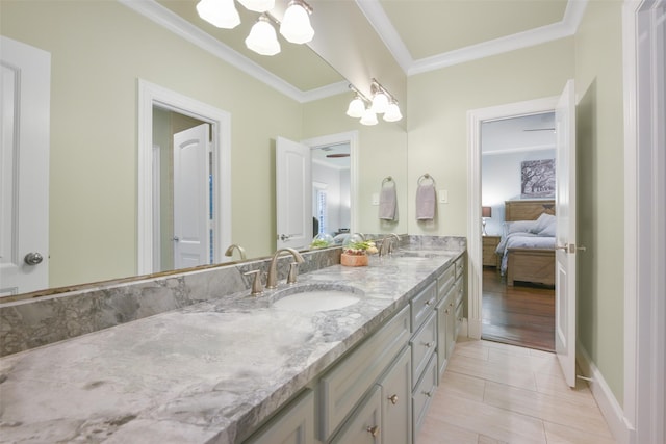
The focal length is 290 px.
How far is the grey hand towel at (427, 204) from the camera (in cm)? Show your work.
Endpoints: (426, 183), (425, 220)
Physical size ≈ 34.6 cm
Apparent size = sqrt((426 - 425)^2 + (220 - 183)^2) = 37 px
Depth = focal length * physical size / apparent size = 290 * 34.6 / 37 = 271.2 cm
